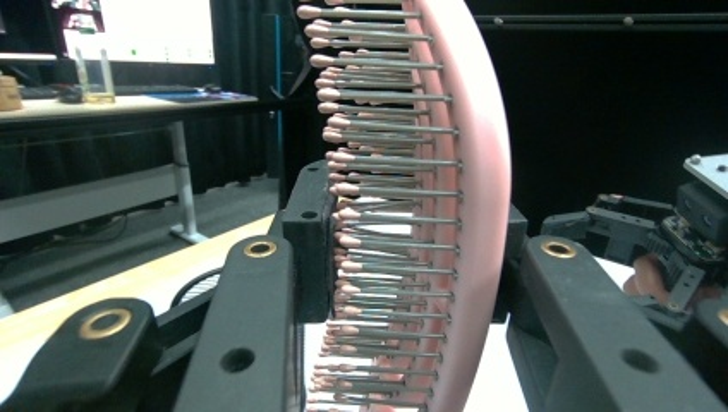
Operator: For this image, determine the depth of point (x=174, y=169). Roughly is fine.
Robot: 67 inches
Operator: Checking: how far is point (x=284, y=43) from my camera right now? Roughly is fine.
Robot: 88 inches
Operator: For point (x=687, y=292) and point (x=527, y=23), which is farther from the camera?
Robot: Point (x=527, y=23)
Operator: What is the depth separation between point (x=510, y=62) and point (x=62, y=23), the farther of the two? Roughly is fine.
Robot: 7 inches
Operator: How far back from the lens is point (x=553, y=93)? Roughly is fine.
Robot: 40 inches
